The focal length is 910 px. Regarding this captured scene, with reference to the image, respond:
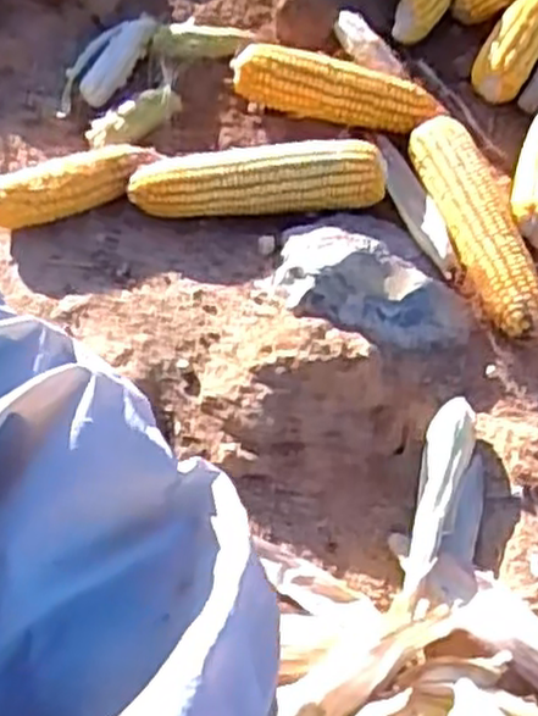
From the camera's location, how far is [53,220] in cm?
69.7

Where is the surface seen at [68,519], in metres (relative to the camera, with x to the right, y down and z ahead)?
(-0.055, 0.045, 0.252)

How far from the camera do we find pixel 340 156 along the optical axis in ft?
2.270

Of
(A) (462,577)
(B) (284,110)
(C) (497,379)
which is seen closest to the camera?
(A) (462,577)

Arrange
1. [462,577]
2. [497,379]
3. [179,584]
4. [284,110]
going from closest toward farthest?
[179,584], [462,577], [497,379], [284,110]

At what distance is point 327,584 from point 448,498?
0.095m

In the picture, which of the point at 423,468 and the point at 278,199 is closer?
the point at 423,468

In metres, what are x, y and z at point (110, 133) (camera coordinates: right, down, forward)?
(-0.130, -0.184, 0.746)

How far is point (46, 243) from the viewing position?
678 mm

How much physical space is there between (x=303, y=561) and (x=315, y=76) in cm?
39.8

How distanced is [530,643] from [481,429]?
0.150m

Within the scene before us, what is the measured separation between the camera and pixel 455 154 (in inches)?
28.53

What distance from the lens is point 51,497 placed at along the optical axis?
0.251 metres

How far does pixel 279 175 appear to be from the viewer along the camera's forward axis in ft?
2.230

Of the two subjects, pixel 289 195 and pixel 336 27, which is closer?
pixel 289 195

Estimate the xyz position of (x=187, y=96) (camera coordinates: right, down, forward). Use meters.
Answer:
(-0.073, -0.233, 0.810)

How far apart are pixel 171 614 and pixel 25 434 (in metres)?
0.066

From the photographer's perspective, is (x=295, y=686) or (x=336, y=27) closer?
(x=295, y=686)

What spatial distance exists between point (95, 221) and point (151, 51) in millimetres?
196

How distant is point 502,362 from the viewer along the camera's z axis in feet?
2.200

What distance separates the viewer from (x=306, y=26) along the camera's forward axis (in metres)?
0.828

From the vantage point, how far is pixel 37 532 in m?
0.247
